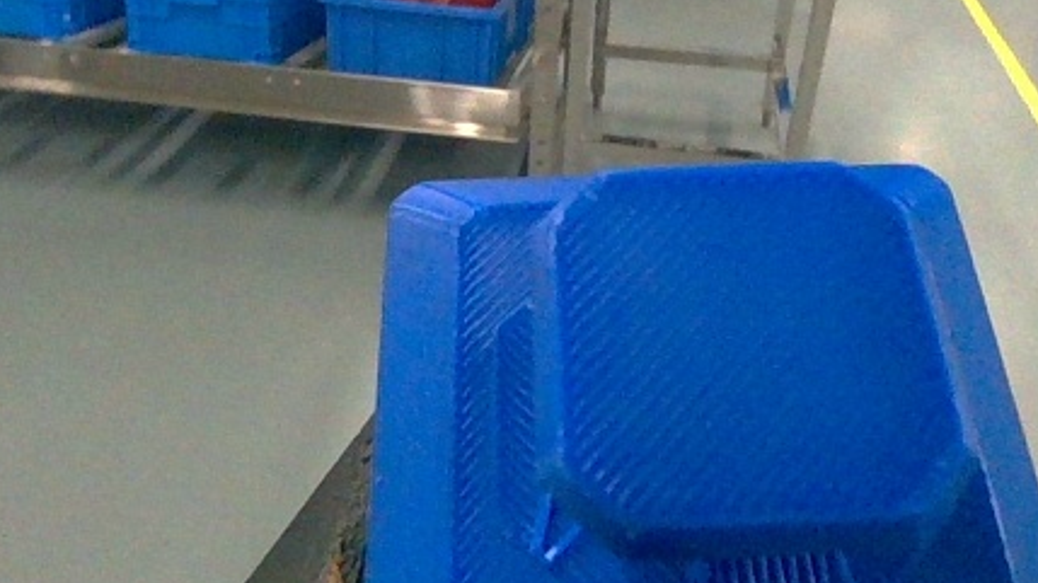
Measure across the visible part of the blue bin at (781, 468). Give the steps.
Real span ~ 4.8 cm
Endpoints: (373, 468), (1031, 468)
Span in pixels = 1031 - 373 = 658 px
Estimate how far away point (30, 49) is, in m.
1.955
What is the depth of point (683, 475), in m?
0.060
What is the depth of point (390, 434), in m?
0.068
